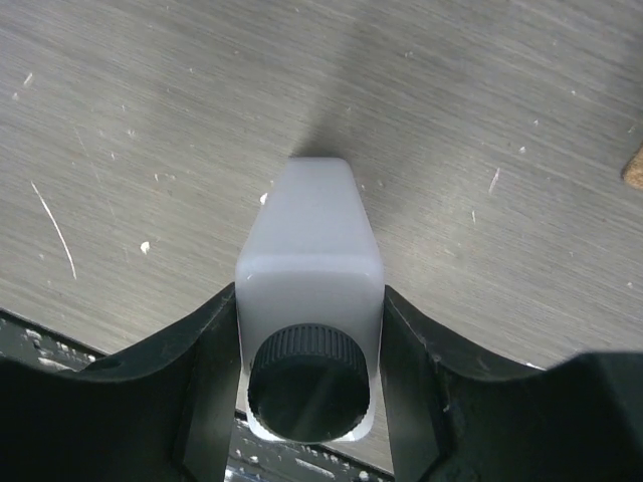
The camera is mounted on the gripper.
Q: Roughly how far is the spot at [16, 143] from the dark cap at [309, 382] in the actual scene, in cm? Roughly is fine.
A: 31
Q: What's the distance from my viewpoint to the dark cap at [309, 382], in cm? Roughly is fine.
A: 11
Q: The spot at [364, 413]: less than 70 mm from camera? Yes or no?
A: No.
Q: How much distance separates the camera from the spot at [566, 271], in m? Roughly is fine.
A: 0.27
